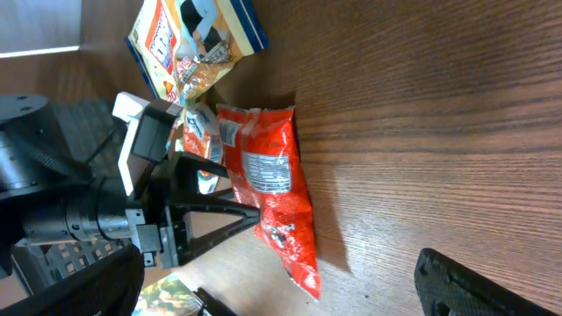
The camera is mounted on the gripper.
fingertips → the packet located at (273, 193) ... 13.8 cm
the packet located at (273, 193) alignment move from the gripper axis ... left by 0.5 cm, down by 5.2 cm
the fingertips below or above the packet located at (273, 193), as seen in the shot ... below
